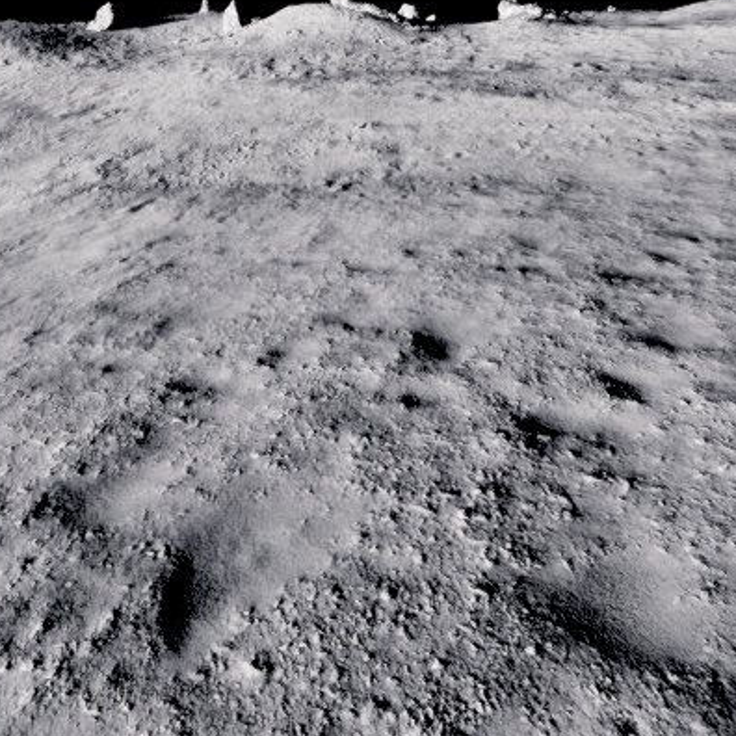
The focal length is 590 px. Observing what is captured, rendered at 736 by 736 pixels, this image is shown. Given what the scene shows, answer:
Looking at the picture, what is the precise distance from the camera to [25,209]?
19833 mm

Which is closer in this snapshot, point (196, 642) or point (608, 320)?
point (196, 642)

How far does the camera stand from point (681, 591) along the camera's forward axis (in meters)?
3.09

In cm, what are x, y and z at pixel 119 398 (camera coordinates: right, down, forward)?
(-267, 40, 703)

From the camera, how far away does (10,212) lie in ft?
64.5

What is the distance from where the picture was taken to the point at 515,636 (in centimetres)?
304

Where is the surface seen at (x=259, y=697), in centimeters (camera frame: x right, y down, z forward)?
(-56, 172, 300)

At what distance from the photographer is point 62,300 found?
11092 mm

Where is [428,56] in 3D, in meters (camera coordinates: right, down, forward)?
(4.00, -18.39, 38.50)

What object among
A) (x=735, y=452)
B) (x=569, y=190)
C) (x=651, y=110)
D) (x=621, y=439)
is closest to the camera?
(x=735, y=452)

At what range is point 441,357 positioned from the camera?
6698 mm

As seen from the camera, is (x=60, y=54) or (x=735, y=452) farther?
(x=60, y=54)

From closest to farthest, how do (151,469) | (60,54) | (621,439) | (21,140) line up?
(621,439) < (151,469) < (21,140) < (60,54)

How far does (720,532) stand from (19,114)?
44.3 meters

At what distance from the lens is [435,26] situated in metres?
49.6

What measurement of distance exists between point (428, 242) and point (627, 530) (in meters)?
8.11

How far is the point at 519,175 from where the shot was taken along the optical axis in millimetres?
14908

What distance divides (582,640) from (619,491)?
1.43m

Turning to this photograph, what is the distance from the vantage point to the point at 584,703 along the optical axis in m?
2.59

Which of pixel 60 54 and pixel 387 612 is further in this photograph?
pixel 60 54

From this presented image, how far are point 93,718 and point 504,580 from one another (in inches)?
91.6

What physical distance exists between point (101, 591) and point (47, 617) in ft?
1.04

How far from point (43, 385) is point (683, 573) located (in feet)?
24.0
